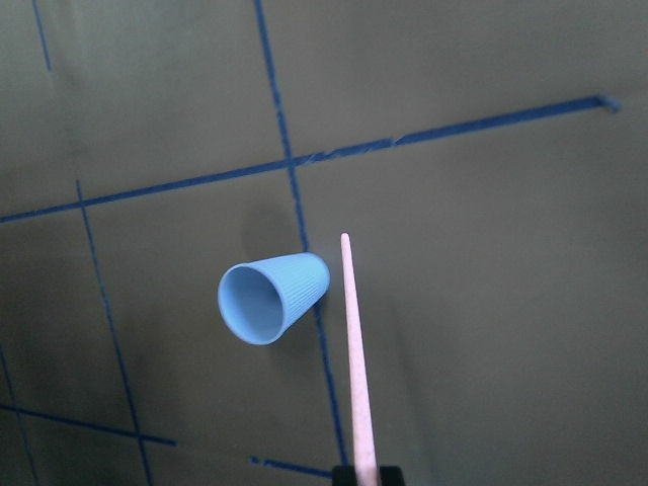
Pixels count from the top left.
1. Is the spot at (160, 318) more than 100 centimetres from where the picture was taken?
Nope
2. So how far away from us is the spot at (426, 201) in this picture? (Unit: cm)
45.9 centimetres
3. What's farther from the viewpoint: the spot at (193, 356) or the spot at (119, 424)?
The spot at (119, 424)
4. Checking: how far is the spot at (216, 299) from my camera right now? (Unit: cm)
62.7 centimetres
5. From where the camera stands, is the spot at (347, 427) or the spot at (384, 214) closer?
The spot at (384, 214)
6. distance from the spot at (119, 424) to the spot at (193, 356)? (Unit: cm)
25.4 centimetres
